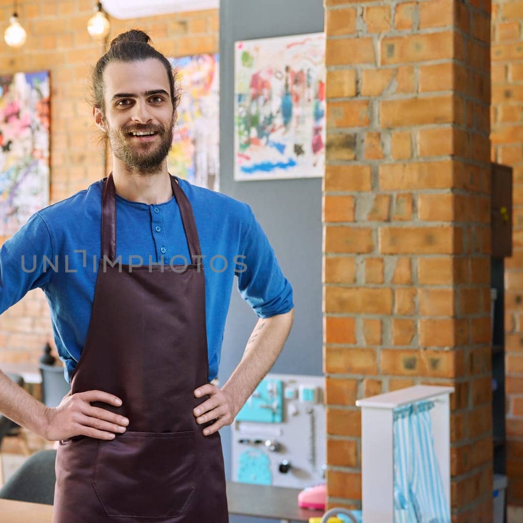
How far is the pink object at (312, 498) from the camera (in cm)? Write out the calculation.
Opposite edges: (297, 497), (327, 497)
True size ≈ 9.1 cm
Apparent size = 327 − 297 = 30 px
Focal length ≈ 880 px
Depth = focal length × true size / apparent size = 880 × 9.1 / 30 = 266.9 cm
